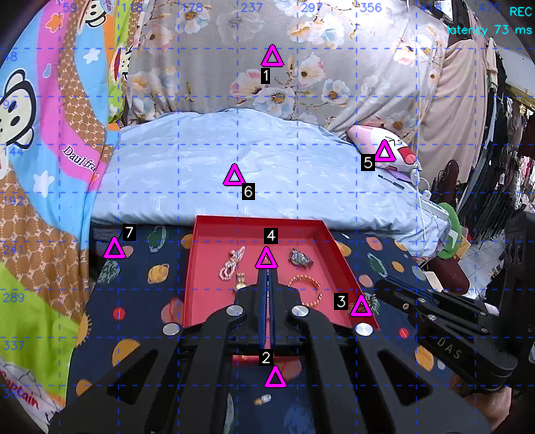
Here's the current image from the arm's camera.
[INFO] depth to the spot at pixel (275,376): 19.5 centimeters
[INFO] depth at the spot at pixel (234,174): 51.5 centimeters
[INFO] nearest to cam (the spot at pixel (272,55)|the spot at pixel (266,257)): The spot at pixel (266,257)
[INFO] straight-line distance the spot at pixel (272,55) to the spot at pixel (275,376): 115.2 centimeters
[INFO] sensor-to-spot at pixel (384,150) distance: 87.7 centimeters
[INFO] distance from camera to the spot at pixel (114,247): 30.5 centimeters
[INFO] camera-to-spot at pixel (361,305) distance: 25.6 centimeters
